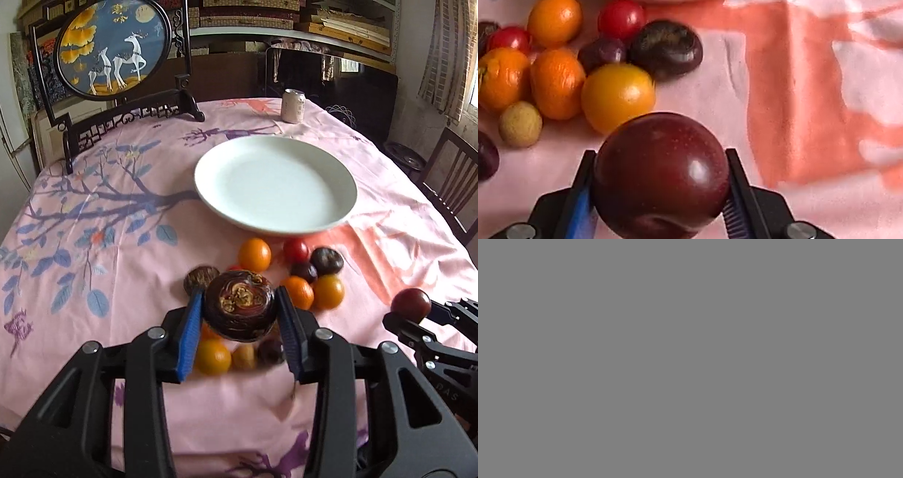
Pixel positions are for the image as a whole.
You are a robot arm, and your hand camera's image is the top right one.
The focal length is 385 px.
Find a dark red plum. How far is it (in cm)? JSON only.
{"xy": [661, 177], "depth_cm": 9.2}
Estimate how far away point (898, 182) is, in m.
0.136
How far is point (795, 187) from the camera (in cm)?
16.2
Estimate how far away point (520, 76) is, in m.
0.209
